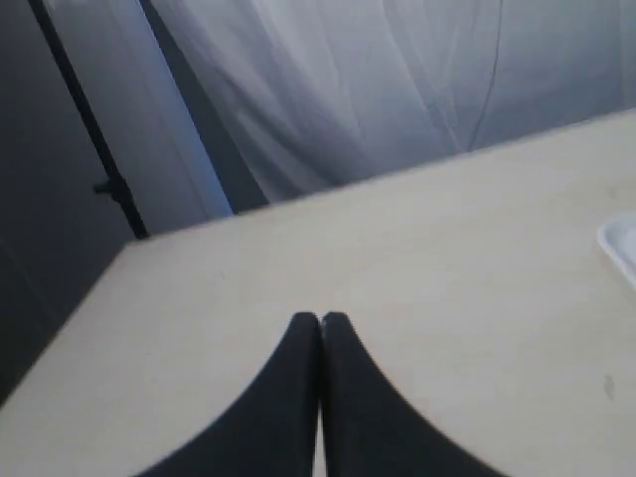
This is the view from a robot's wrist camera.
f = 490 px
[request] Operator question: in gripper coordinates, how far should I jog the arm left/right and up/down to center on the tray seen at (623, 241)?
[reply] Right: 26.3 centimetres, down: 9.8 centimetres.
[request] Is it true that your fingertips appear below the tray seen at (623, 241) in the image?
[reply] Yes.
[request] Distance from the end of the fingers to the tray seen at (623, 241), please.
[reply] 40.4 centimetres.
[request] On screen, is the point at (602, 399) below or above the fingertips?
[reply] Below.
